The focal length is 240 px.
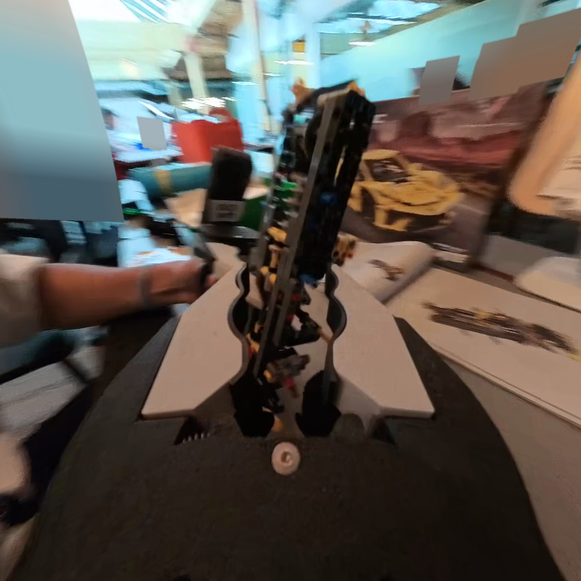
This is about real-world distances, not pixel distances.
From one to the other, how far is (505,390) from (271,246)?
0.933 feet

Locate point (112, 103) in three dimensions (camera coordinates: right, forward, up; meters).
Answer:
(-2.966, 4.053, 3.112)

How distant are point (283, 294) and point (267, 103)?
556.7 cm

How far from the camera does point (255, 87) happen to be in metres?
4.764

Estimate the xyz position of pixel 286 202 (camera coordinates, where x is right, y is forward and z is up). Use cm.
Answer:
(-0.3, 14.1, 5.1)

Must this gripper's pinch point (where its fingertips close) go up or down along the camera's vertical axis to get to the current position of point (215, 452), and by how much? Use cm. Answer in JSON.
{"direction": "down", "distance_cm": 4.9}

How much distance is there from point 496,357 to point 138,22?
6.994m

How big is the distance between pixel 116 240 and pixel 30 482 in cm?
125.6

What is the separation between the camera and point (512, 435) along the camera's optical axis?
217 mm

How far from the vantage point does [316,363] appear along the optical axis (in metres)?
0.296

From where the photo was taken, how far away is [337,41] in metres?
4.518

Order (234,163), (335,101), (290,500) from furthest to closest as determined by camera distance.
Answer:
(234,163) → (335,101) → (290,500)

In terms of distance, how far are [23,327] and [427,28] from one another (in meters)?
5.182

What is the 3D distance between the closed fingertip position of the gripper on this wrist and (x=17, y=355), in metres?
0.494

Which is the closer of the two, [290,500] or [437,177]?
[290,500]

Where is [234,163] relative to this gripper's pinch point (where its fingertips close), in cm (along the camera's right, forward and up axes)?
(-5.7, 10.0, 11.6)

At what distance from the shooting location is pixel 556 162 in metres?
0.319

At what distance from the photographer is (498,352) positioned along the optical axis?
287 millimetres

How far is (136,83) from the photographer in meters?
4.466

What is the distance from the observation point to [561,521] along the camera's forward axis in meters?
0.170

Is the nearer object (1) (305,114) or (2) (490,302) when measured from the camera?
(1) (305,114)

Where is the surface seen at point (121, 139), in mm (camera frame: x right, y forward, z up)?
(-2366, 3418, 2124)

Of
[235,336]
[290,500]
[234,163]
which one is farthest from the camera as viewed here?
[234,163]

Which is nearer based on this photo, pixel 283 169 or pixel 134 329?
pixel 283 169

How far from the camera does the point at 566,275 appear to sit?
0.397 m

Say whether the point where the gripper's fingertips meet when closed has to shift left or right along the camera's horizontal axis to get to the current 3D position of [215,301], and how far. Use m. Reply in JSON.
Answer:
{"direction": "left", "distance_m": 0.030}

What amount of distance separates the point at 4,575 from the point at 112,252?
1194mm
